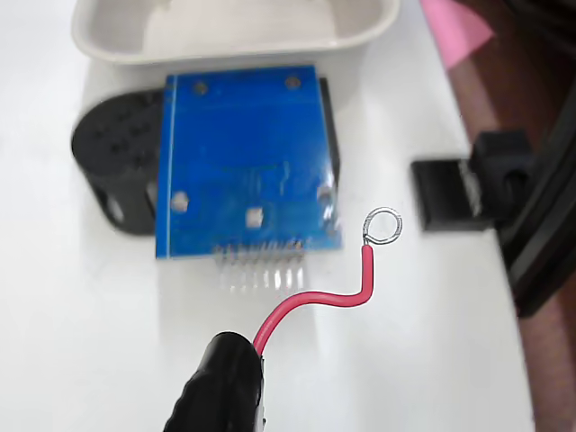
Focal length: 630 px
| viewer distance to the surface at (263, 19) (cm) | 47 |
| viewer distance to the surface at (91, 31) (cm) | 40 |
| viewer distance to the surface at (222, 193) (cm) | 30 |
